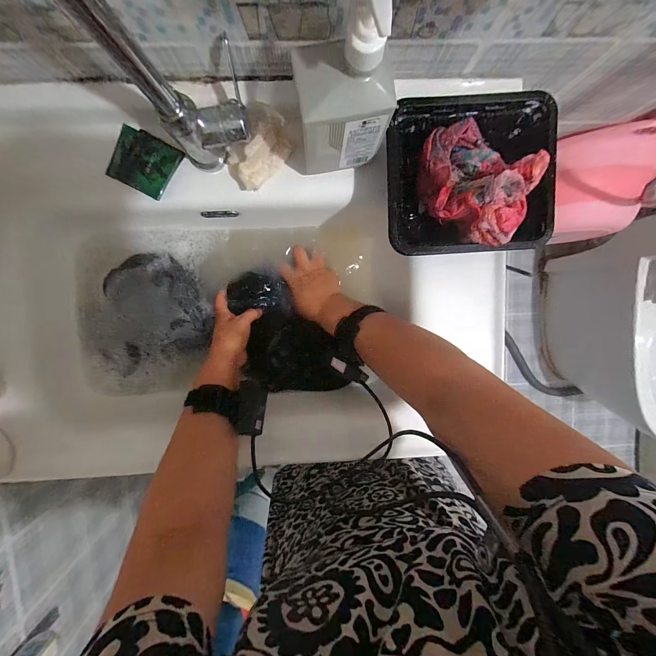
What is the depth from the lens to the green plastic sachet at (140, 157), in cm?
36.9
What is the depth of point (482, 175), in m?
0.298
